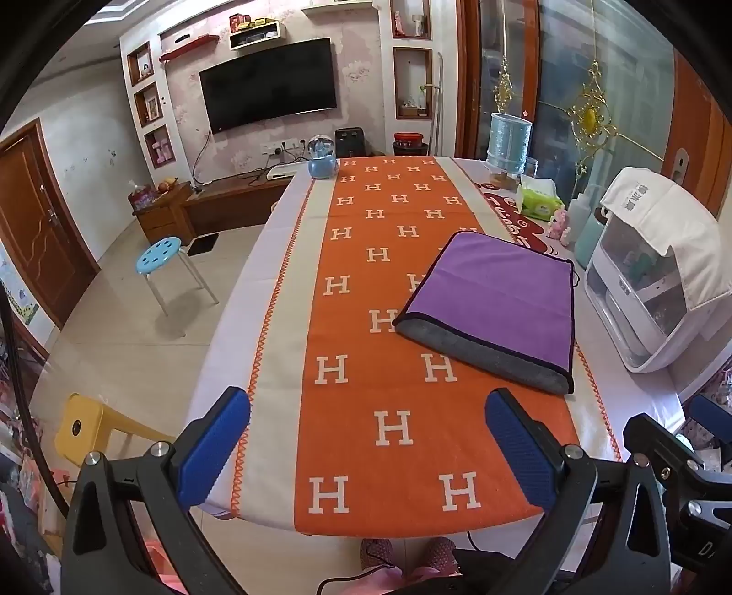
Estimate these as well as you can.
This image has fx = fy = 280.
Between pixel column 331, row 231 and pixel column 237, row 145, the one that comes first in depth is pixel column 331, row 231.
Going straight from pixel column 541, row 155 to pixel column 505, row 145 covers 24.5 cm.
Taking pixel column 489, row 460 as the reference, pixel column 541, row 155 is farther away by 48.8 cm.
The camera sees pixel column 294, row 433 at a depth of 32.3 cm.
In camera coordinates, pixel column 505, row 145 has a depth of 68.0 cm.
Relative to the camera, pixel column 393, row 216 sits at a depth of 66.7 cm.
